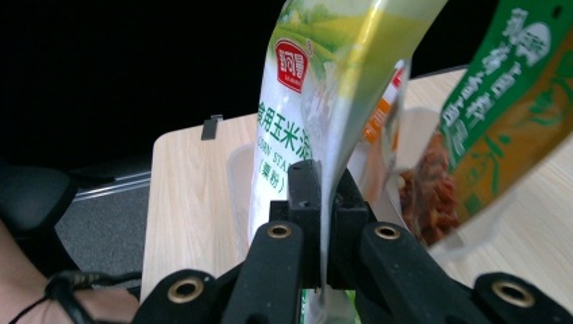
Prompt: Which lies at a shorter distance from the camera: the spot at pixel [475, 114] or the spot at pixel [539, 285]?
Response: The spot at pixel [475, 114].

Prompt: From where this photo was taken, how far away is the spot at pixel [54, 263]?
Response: Approx. 43.9 centimeters.

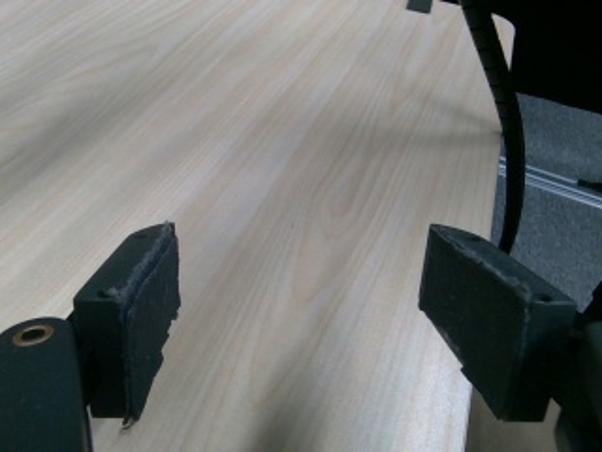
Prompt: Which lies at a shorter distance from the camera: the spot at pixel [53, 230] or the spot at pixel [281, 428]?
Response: The spot at pixel [281, 428].

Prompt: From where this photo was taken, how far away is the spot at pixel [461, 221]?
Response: Approx. 20.7 centimeters.

